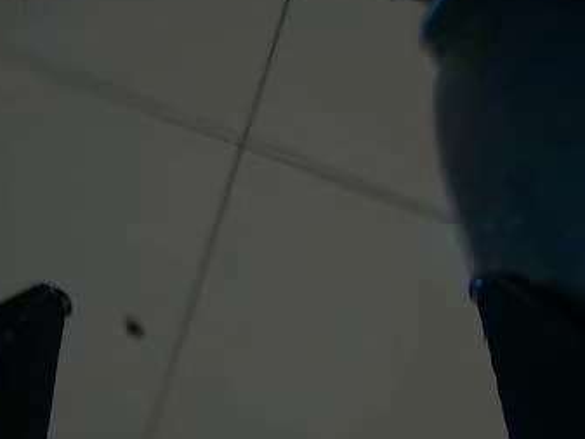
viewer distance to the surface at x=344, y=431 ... 88.3 cm
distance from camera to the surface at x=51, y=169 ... 82.0 cm
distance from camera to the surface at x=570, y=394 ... 8.7 cm
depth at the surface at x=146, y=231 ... 83.2 cm
